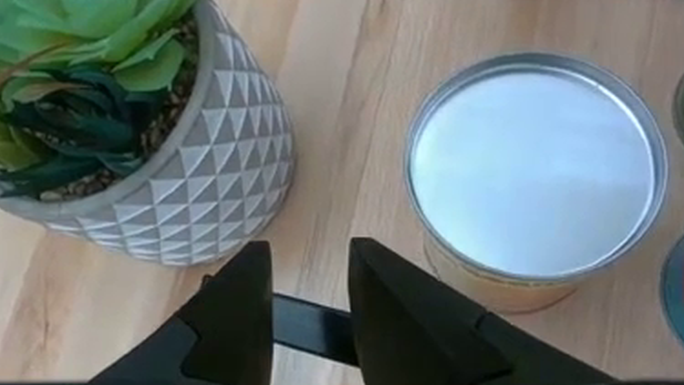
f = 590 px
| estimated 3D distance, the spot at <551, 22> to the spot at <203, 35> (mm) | 204 |
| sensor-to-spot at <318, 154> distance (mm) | 345 |
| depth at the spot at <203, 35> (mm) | 230 |
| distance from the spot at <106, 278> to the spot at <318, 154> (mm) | 149 |
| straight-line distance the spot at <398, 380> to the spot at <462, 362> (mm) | 19 |
